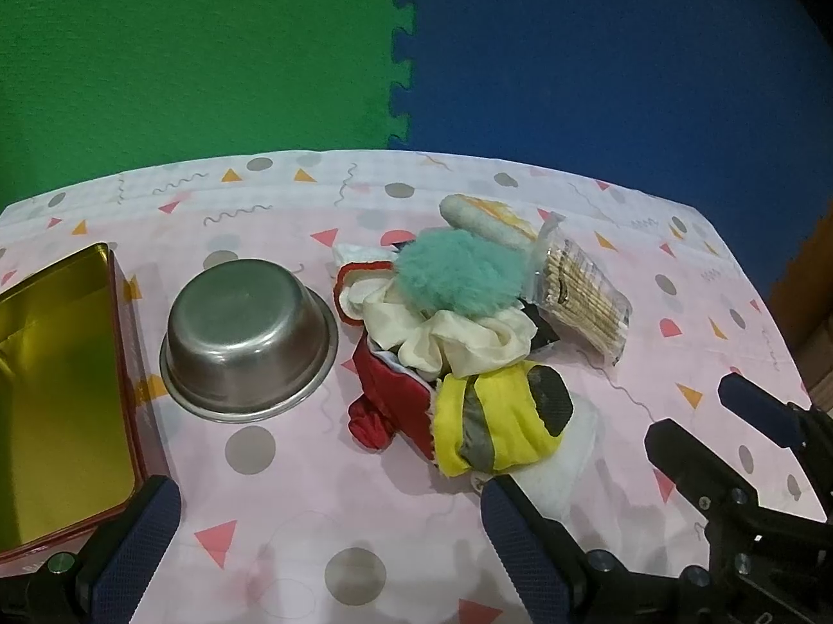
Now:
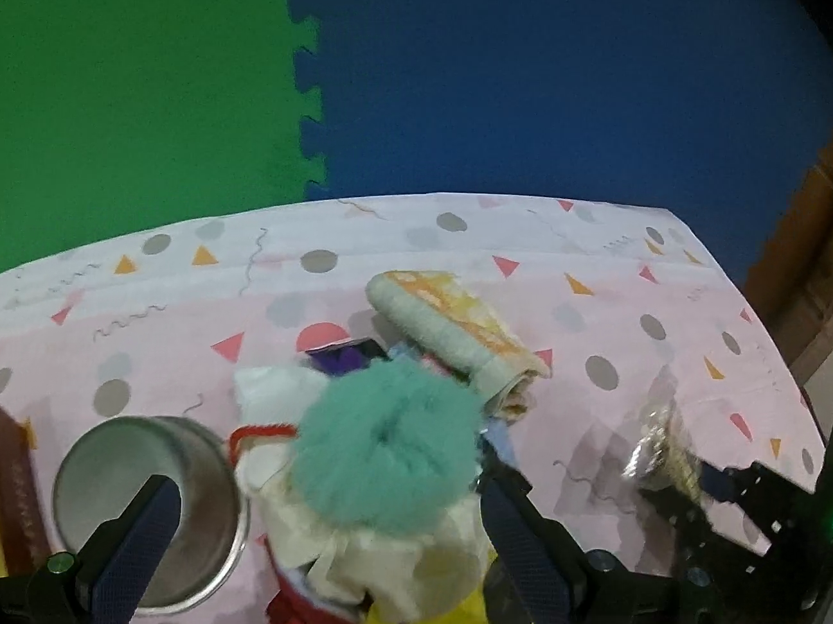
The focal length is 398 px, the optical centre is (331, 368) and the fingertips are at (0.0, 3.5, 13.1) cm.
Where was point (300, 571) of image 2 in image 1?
[391, 351]
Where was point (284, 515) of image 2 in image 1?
[385, 309]
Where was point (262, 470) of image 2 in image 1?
[362, 293]
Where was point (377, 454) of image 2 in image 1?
[462, 256]
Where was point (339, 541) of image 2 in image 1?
[424, 327]
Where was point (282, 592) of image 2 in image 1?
[364, 394]
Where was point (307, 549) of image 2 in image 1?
[399, 334]
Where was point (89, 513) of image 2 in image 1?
[209, 321]
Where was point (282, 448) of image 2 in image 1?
[380, 279]
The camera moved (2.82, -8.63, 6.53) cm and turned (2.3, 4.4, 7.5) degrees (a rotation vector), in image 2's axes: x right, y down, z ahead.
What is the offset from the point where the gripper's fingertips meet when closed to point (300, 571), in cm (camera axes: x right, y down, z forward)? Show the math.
Match in image 1: (391, 351)
Lens distortion: too large to triangulate
Estimated depth: about 14.6 cm
Right of the camera: about -1.3 cm
Down from the camera: about 8.2 cm
From the fingertips = (right, down, depth) - fingertips = (-1.3, 8.2, 14.6) - (0.0, 3.5, 13.1) = (-1.3, 4.7, 1.5) cm
Between the fingers? no
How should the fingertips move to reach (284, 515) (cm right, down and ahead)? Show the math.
Match in image 1: (385, 309)
Lens distortion: small
Corrected for the turn = (385, 309) rotated by (-2.3, -4.4, -7.5) degrees = (347, 321)
Disparity in y = 321 - 515 = -194 px
Pixels from centre = 321 - 368 = -47 px
Depth = (focal length * move down - pixels from centre * move ahead) / disparity = (398 * (-8.63) - (-47) * 6.53) / (-194) = (-3434.74 - (-306.91)) / (-194) = -3127.83 / (-194) = 16.1 cm
Right of the camera: about -2.0 cm
Down from the camera: about 6.3 cm
From the fingertips = (right, down, depth) - fingertips = (-2.0, 6.3, 16.1) - (0.0, 3.5, 13.1) = (-2.0, 2.8, 3.0) cm
Between the fingers? no
